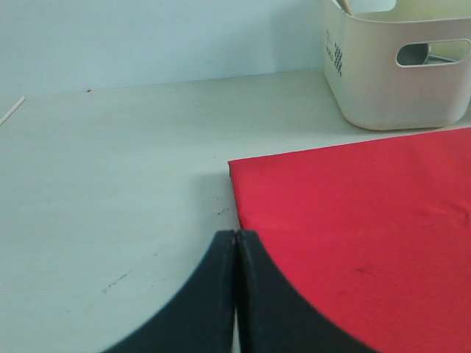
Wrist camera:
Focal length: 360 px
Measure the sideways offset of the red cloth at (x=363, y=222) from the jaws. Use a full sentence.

Lining my fingers up with the red cloth at (x=363, y=222) takes a sideways move of 0.120 meters right.

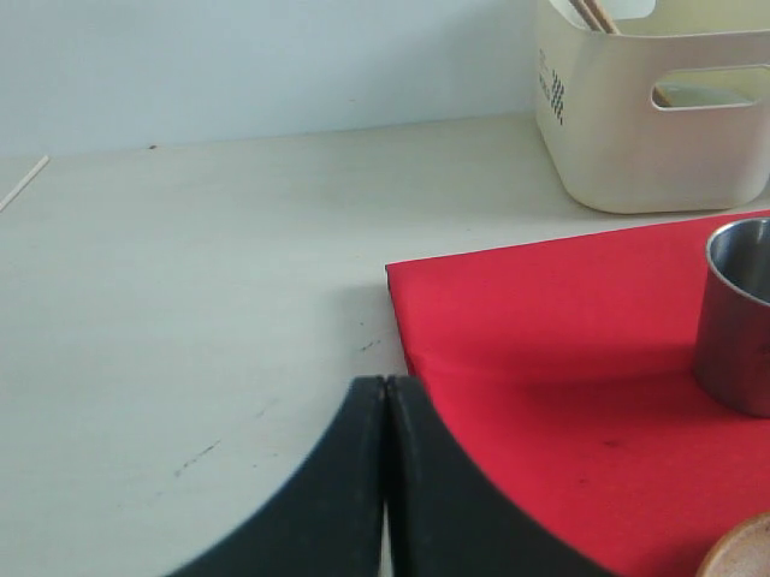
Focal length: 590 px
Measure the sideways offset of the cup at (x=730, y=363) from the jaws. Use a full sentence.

Lining my fingers up with the cup at (x=730, y=363) takes a sideways move of 0.167 meters right.

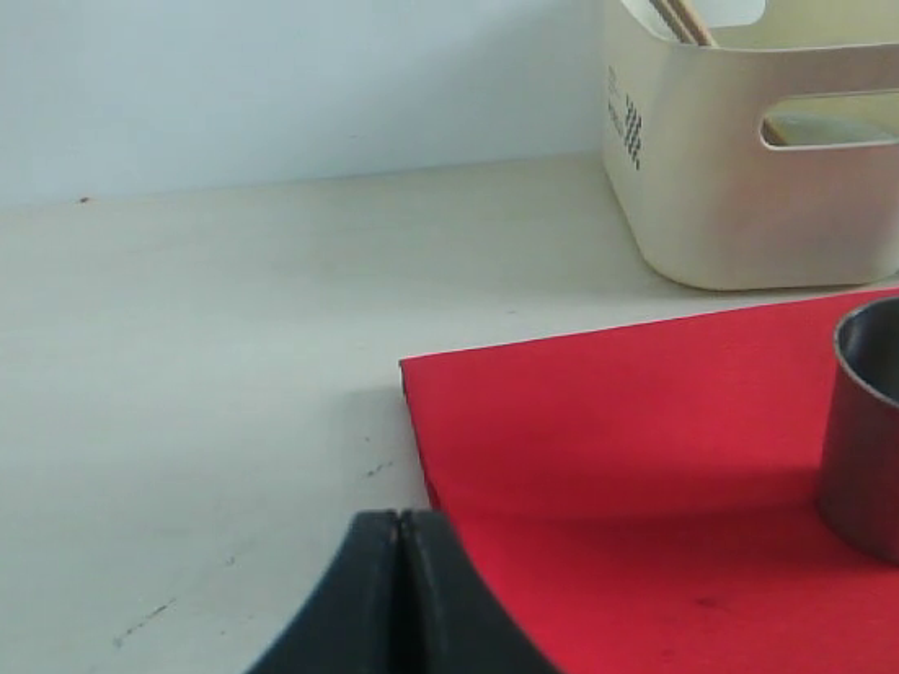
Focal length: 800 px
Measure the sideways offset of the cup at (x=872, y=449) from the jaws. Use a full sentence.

Lining my fingers up with the cup at (x=872, y=449) takes a sideways move of 0.163 meters right.

